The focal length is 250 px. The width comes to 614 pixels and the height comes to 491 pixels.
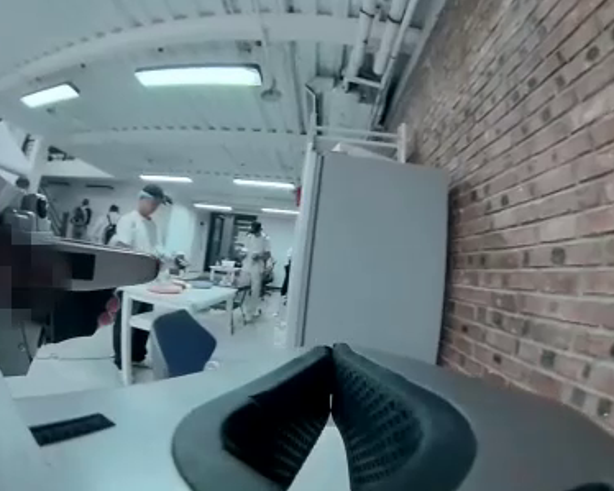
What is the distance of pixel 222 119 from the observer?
331.9cm

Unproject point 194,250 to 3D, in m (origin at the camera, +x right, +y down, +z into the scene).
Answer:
(-1.954, 0.104, 4.169)

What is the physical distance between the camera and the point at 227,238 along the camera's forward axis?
13.152ft

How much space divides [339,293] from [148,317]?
1.641 meters

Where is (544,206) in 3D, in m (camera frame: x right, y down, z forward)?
(0.594, -0.088, 0.459)

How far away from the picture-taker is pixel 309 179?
0.892 m

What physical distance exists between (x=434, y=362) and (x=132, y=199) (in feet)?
17.262

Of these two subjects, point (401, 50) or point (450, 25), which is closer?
point (450, 25)

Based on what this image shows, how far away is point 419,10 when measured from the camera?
1.228 m

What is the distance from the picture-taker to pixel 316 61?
2093 millimetres

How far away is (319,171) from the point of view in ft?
2.913

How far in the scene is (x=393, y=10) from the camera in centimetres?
103.5

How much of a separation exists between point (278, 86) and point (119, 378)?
3.330 metres

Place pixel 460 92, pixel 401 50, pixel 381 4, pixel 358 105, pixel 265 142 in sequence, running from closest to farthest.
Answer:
pixel 460 92 < pixel 381 4 < pixel 401 50 < pixel 358 105 < pixel 265 142

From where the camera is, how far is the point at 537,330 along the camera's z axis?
0.455 metres

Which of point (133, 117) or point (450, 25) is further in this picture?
point (133, 117)

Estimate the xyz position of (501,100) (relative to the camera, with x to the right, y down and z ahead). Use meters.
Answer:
(0.644, -0.476, 0.599)

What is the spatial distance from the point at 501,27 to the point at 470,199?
2.185ft

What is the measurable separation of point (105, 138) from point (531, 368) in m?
5.614

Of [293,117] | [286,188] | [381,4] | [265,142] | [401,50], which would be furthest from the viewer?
[286,188]

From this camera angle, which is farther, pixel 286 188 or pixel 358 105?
pixel 286 188

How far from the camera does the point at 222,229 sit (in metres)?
4.015

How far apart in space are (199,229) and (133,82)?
8.050ft
